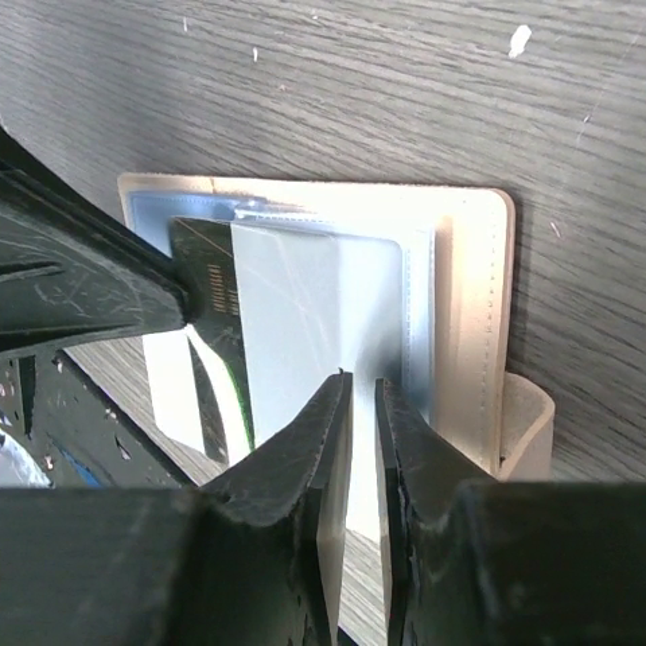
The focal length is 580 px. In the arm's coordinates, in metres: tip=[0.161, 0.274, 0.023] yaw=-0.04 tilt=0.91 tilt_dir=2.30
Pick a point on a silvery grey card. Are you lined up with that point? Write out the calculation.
Silvery grey card: at (315, 310)
Spot straight below the gripper: (369, 386)
Gap right in the image ~ -0.016 m
Gap up in the image ~ 0.018 m
Image right, in the arm's axes = (cos(yaw), sin(yaw)) = (cos(-0.04), sin(-0.04)) = (0.999, -0.040)
Image up, in the arm's axes = (-sin(yaw), cos(yaw)) = (0.040, 0.999)
Move = gap right * image right + gap up * image up = -0.016 * (0.999, -0.040) + 0.018 * (0.040, 0.999) = (-0.015, 0.019) m
Target = tip + move = (0.161, 0.274) + (-0.015, 0.019) = (0.146, 0.293) m
Distance to move = sqrt((-0.015)**2 + 0.019**2) = 0.024 m
Lined up (within 0.02 m)? 0.024 >= 0.02, so no
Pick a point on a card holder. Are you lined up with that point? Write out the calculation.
Card holder: at (470, 323)
Spot straight below the gripper: (369, 386)
Gap right in the image ~ 0.028 m
Gap up in the image ~ 0.022 m
Image right, in the arm's axes = (cos(yaw), sin(yaw)) = (cos(-0.04), sin(-0.04)) = (0.999, -0.040)
Image up, in the arm's axes = (-sin(yaw), cos(yaw)) = (0.040, 0.999)
Move = gap right * image right + gap up * image up = 0.028 * (0.999, -0.040) + 0.022 * (0.040, 0.999) = (0.029, 0.021) m
Target = tip + move = (0.161, 0.274) + (0.029, 0.021) = (0.190, 0.295) m
Distance to move = sqrt(0.029**2 + 0.021**2) = 0.036 m
Lined up (within 0.02 m)? 0.036 >= 0.02, so no
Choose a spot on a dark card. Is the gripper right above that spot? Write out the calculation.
Dark card: at (207, 323)
Spot straight below the gripper: (369, 386)
Gap right in the image ~ -0.062 m
Gap up in the image ~ 0.007 m
Image right, in the arm's axes = (cos(yaw), sin(yaw)) = (cos(-0.04), sin(-0.04)) = (0.999, -0.040)
Image up, in the arm's axes = (-sin(yaw), cos(yaw)) = (0.040, 0.999)
Move = gap right * image right + gap up * image up = -0.062 * (0.999, -0.040) + 0.007 * (0.040, 0.999) = (-0.062, 0.009) m
Target = tip + move = (0.161, 0.274) + (-0.062, 0.009) = (0.099, 0.283) m
Distance to move = sqrt((-0.062)**2 + 0.009**2) = 0.063 m
Lined up (within 0.02 m)? 0.063 >= 0.02, so no
